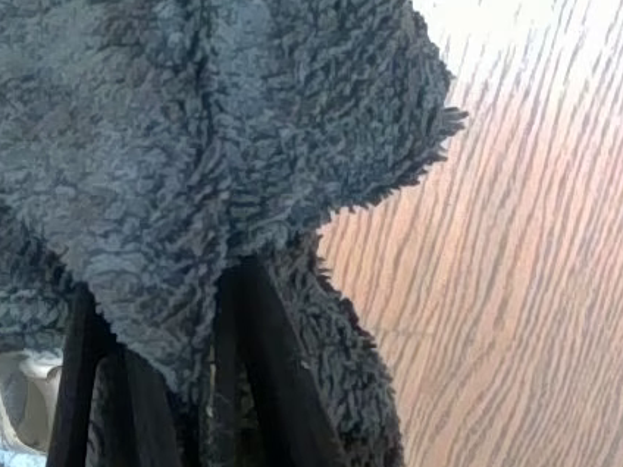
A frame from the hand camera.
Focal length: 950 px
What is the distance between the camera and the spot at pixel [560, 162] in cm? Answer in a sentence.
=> The camera is separated from the spot at pixel [560, 162] by 51 cm.
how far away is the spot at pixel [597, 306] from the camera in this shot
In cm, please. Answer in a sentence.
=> The z-distance from the camera to the spot at pixel [597, 306] is 55 cm.
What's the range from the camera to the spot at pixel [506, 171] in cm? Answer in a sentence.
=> Along the camera's viewing axis, the spot at pixel [506, 171] is 51 cm out.
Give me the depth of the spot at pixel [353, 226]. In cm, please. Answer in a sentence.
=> The z-distance from the camera to the spot at pixel [353, 226] is 50 cm.
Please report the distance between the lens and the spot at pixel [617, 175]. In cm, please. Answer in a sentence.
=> By my estimate, the spot at pixel [617, 175] is 52 cm from the camera.
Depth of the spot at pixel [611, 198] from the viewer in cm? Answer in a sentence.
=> The distance between the lens and the spot at pixel [611, 198] is 53 cm.
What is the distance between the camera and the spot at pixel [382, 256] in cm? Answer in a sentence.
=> The image puts the spot at pixel [382, 256] at a depth of 51 cm.
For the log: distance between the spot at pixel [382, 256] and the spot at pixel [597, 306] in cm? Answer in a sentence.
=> Measured point to point, the spot at pixel [382, 256] and the spot at pixel [597, 306] are 12 cm apart.
